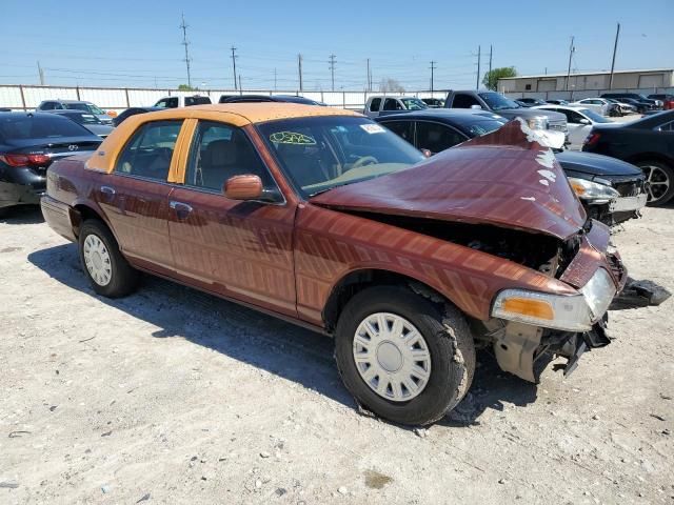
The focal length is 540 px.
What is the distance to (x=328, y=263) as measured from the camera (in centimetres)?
302

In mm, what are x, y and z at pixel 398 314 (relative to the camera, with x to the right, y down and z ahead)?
(319, 319, 2775)

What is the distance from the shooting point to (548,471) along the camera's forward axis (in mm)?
2592

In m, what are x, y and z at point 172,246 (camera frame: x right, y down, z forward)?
(-1.23, -0.04, 3.99)

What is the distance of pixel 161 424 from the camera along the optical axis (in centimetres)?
305

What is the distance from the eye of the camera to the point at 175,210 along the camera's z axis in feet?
12.6

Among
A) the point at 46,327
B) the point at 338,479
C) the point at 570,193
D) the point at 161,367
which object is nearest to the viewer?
the point at 338,479

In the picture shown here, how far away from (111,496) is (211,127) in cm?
241

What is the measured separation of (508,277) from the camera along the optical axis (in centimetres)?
249

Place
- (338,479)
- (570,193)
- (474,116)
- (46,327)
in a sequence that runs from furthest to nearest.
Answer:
(474,116), (46,327), (570,193), (338,479)

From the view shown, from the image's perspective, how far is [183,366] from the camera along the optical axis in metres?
3.68

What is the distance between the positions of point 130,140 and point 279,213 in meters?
2.01

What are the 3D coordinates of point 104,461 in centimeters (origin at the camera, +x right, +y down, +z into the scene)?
(-119, 107, 275)

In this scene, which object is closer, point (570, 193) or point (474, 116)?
point (570, 193)

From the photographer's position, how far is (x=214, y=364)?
369 cm

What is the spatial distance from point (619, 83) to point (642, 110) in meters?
44.1

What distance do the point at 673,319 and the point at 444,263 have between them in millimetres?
2675

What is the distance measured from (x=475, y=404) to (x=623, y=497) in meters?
0.90

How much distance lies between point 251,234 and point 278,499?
61.7 inches

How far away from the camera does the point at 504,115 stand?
11727 mm

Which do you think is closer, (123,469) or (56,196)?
(123,469)

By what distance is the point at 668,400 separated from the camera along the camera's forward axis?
314 centimetres

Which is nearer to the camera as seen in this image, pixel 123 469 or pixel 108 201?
pixel 123 469
